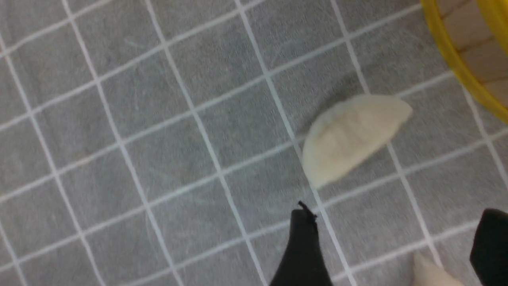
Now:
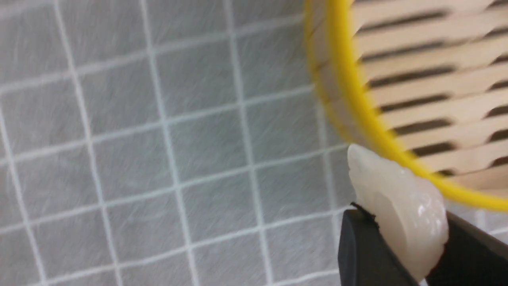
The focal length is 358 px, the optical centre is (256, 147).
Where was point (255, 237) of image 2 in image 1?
[418, 251]
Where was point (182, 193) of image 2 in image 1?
[327, 213]
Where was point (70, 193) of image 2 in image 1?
[210, 230]
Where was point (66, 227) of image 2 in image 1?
[212, 266]
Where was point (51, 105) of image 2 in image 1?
[178, 144]
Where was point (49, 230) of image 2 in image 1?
[196, 272]
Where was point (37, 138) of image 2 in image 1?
[169, 180]
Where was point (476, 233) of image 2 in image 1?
on the gripper
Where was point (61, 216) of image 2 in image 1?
[205, 256]
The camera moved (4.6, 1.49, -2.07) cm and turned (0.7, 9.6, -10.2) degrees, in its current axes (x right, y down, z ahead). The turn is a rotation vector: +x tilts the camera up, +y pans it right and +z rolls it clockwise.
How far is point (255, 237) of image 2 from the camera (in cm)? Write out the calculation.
Match in image 1: (418, 251)
Lens distortion: small
Corrected for the turn = (418, 251) rotated by (-0.7, -9.6, 10.2) degrees = (331, 271)
Parallax in x = 331 - 255 = 76 px
Pixels from centre = 331 - 256 = 75 px
Depth = (focal length × move right - pixels from centre × move ahead) / parallax = (358 × 4.6 - 75 × (-2.07)) / 76 = (1646.8 - (-155.25)) / 76 = 1802.05 / 76 = 23.7 cm
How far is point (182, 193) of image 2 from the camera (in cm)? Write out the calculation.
Match in image 1: (327, 213)
Lens distortion: small
Corrected for the turn = (327, 213) rotated by (-0.7, -9.6, 10.2) degrees = (254, 223)
Parallax in x = 254 - 182 = 72 px
Pixels from centre = 254 - 256 = -2 px
Depth = (focal length × move right - pixels from centre × move ahead) / parallax = (358 × 4.6 - (-2) × (-2.07)) / 72 = (1646.8 - 4.14) / 72 = 1642.66 / 72 = 22.8 cm
